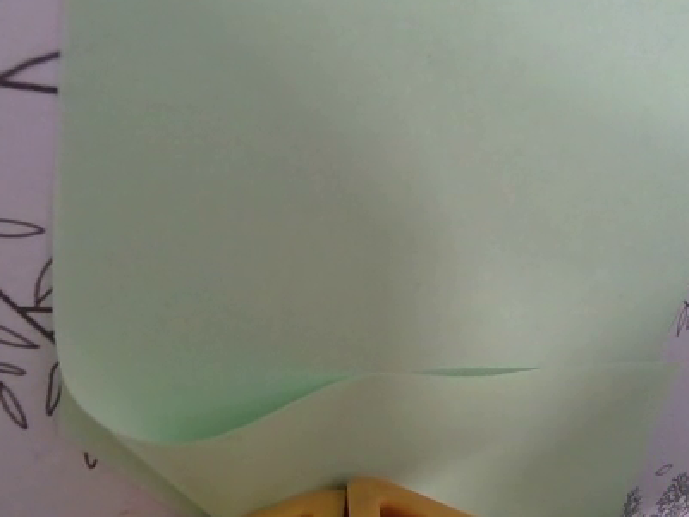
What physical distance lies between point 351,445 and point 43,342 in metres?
0.04

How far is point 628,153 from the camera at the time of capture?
92 millimetres

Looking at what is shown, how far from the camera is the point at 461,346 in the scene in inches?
3.59

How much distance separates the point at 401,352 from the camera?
0.09 m

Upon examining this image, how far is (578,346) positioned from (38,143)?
84mm

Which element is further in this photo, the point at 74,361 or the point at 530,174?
the point at 530,174

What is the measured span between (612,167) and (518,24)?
0.03 meters

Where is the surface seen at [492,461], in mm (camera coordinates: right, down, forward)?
(23, 32, 107)

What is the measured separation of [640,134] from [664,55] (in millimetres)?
10

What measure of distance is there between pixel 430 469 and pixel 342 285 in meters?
0.04

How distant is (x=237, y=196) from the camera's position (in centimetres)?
6.4

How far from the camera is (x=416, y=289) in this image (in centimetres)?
8.2

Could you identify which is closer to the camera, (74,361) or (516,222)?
(74,361)

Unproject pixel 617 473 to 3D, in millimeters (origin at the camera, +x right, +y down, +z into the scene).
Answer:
(53, 42, 133)

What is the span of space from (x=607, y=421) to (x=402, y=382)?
0.05m

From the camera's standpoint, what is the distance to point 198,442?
0.242 feet

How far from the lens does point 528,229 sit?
0.289 ft

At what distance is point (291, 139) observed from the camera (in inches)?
2.53

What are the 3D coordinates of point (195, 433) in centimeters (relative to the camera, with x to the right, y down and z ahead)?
(-1.6, 1.9, 7.4)

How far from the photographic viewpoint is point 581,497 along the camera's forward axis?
0.13 m
